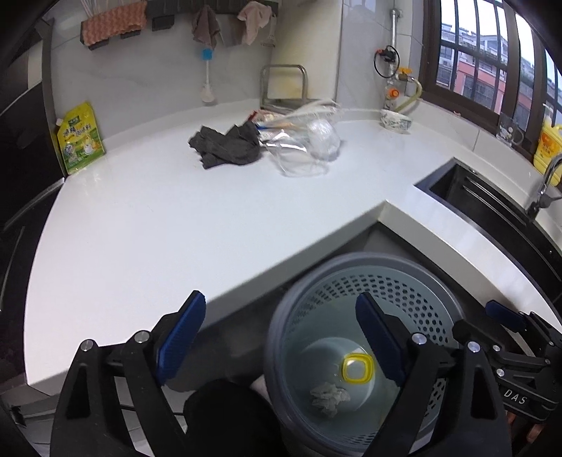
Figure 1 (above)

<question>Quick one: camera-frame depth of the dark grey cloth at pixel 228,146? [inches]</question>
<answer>12.5 inches</answer>
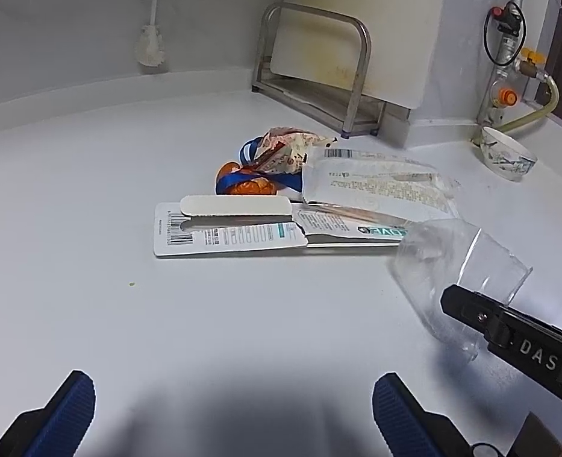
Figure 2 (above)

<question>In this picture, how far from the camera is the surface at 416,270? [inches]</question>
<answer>10.3 inches</answer>
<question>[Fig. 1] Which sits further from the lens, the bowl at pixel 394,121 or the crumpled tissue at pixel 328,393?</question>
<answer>the bowl</answer>
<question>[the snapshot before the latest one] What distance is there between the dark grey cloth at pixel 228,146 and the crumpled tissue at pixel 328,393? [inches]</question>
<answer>19.0 inches</answer>
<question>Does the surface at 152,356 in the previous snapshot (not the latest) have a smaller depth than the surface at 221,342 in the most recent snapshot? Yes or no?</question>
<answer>yes</answer>
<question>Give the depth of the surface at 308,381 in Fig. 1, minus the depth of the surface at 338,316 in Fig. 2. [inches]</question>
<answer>4.8 inches</answer>
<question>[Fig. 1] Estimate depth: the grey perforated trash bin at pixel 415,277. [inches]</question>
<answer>10.3 inches</answer>
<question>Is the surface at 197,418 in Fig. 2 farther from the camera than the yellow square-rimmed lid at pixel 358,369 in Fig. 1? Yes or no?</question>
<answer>no</answer>
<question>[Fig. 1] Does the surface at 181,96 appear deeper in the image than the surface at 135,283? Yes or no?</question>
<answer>yes</answer>
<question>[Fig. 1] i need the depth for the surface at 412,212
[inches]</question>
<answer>9.7 inches</answer>
